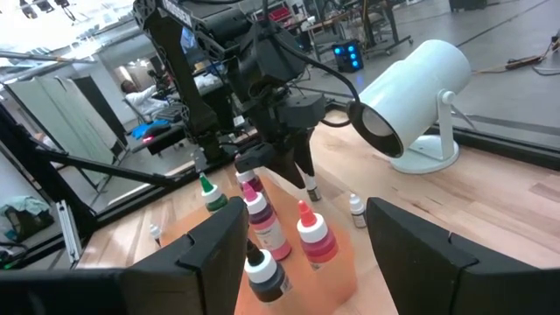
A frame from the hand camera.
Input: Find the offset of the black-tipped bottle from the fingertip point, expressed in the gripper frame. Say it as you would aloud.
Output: two centimetres to the left / fourteen centimetres down / ten centimetres forward
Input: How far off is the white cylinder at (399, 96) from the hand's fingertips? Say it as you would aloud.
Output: thirty-two centimetres
